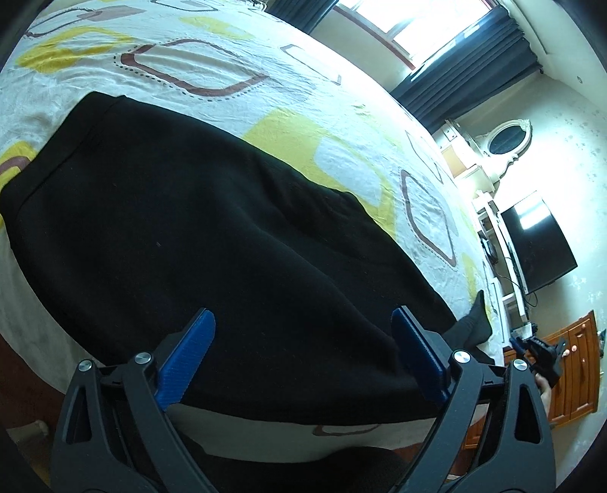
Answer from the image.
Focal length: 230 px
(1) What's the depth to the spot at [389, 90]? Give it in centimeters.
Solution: 246.5cm
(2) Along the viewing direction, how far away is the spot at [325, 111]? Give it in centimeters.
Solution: 41.9cm
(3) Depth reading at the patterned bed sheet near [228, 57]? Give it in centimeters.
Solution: 32.4cm
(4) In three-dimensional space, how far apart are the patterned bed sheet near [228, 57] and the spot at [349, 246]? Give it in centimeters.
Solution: 41.9cm
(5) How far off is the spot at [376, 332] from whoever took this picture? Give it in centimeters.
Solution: 18.2cm
